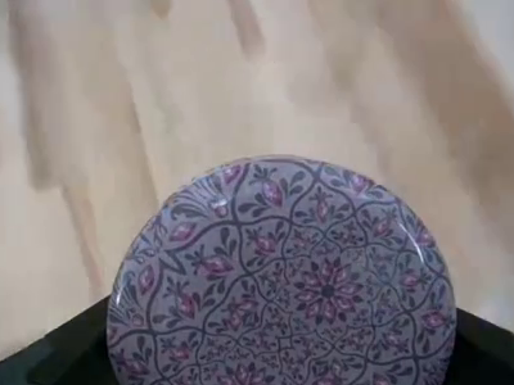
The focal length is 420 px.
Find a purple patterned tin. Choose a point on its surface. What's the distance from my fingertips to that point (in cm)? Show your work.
Where the fingertips would meet: at (269, 303), depth ≈ 10.9 cm
Purple patterned tin: at (282, 318), depth ≈ 7.2 cm
Ahead = object depth - fingertip depth = 7.2 - 10.9 = -3.7 cm
Right of the fingertips ≈ -0.1 cm
Down from the fingertips ≈ -0.3 cm
Distance = √(ahead² + right² + down²) = √((-3.7)² + (-0.1)² + (-0.3)²) = 3.7 cm
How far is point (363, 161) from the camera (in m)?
0.189
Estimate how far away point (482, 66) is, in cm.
17.8
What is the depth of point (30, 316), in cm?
24.5
